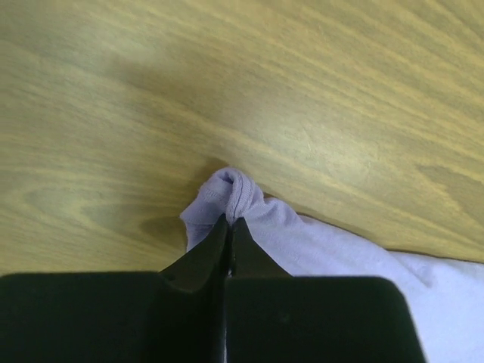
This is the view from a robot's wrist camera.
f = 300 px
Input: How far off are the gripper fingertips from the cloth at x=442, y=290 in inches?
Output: 6.5
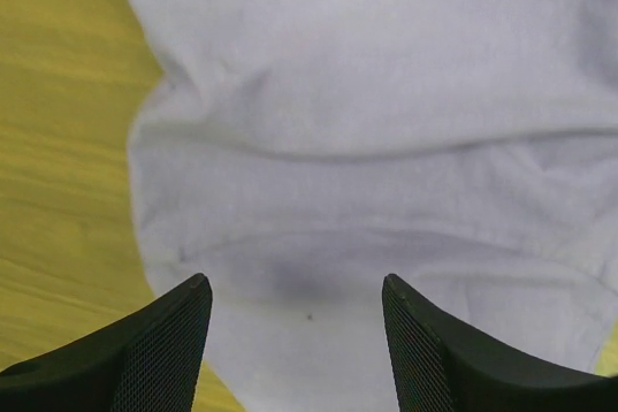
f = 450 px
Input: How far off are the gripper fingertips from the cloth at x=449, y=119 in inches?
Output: 4.3
